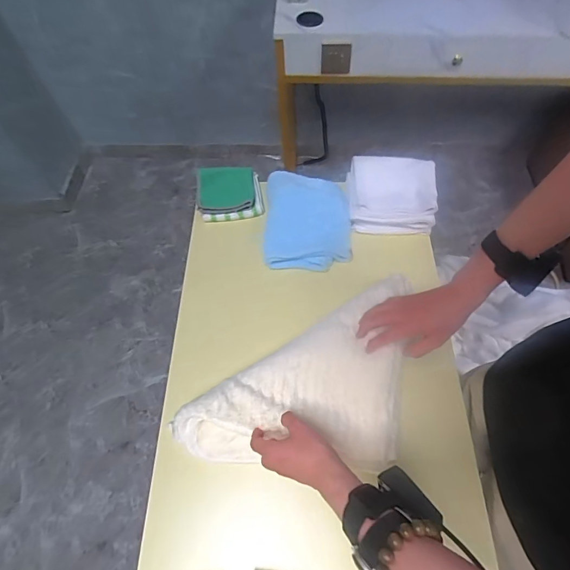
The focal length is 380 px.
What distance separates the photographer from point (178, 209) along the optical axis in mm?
1887

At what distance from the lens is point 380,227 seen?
30.34 inches

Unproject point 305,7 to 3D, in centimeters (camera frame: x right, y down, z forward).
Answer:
(6.3, -83.0, 115.9)

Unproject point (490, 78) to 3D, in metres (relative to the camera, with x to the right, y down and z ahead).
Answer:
(0.623, -0.621, 1.134)

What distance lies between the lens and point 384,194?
0.76 meters

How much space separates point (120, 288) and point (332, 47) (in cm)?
122.5

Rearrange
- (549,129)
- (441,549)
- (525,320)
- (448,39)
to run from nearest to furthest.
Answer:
(441,549) < (525,320) < (448,39) < (549,129)

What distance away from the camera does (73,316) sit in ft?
5.27

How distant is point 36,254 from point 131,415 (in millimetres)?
964

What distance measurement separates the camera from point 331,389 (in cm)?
53.3

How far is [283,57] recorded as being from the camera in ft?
3.69

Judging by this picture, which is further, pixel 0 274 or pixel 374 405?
pixel 0 274

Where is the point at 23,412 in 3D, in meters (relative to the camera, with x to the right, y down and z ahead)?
(-0.964, 0.476, 1.411)

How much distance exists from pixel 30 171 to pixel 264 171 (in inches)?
44.65

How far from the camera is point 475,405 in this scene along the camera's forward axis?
1.933 feet

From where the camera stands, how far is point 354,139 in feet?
5.89

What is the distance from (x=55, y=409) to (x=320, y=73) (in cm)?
148.5

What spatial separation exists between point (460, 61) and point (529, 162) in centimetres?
93.8

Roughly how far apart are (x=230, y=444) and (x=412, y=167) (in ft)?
2.06

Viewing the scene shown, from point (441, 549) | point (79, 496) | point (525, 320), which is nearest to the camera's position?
point (441, 549)

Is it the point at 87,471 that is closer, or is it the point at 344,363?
the point at 344,363

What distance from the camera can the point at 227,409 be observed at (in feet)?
1.72
